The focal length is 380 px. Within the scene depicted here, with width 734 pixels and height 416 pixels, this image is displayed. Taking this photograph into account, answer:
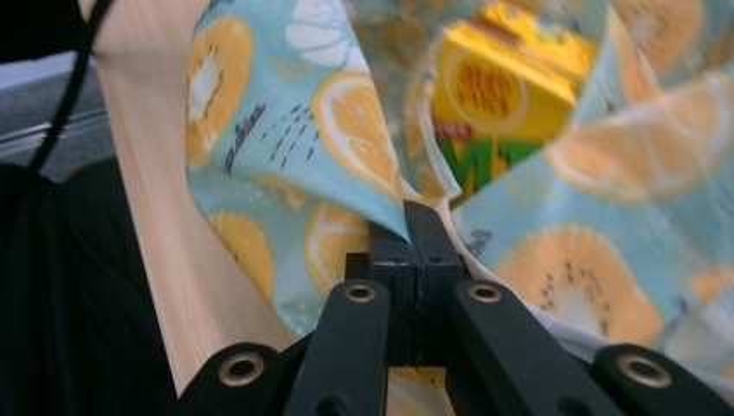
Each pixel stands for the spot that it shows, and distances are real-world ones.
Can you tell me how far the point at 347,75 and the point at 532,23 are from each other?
0.089 m

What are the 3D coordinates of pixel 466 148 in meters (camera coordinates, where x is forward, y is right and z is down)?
(0.155, 0.041, -0.024)

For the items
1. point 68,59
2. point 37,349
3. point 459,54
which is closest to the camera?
point 459,54

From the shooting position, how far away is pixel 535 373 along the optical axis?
5.0cm

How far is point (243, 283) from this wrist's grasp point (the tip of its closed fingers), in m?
0.122

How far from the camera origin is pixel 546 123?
5.20 inches

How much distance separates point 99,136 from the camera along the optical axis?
1.358 meters

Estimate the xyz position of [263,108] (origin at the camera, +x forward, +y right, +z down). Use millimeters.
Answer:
(101, -27, -27)

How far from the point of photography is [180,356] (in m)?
0.179

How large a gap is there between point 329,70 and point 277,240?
49 millimetres

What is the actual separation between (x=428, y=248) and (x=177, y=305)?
0.162 metres

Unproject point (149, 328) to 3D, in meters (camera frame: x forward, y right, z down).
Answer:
(0.307, -0.178, 0.099)

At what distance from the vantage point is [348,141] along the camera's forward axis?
0.095 meters

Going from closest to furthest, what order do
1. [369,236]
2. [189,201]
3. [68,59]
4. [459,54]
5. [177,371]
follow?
1. [369,236]
2. [459,54]
3. [177,371]
4. [189,201]
5. [68,59]

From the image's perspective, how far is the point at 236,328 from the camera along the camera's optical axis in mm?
187

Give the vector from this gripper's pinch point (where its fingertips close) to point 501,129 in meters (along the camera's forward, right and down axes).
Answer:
(0.037, 0.045, -0.038)

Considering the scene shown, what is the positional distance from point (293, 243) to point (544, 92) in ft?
0.347

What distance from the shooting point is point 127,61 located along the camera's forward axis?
0.328 meters

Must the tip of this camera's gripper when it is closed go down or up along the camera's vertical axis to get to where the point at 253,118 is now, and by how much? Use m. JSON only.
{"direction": "up", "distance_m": 0.031}

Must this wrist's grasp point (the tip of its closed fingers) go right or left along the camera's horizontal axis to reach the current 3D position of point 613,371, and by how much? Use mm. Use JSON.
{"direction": "right", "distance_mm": 27}

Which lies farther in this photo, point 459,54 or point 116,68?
point 116,68

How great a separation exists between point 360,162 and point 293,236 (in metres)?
0.029

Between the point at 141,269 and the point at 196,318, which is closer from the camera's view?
the point at 196,318

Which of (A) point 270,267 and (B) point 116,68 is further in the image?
(B) point 116,68

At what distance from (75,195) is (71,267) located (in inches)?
2.91

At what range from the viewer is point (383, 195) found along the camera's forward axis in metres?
0.094

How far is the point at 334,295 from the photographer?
0.231 ft
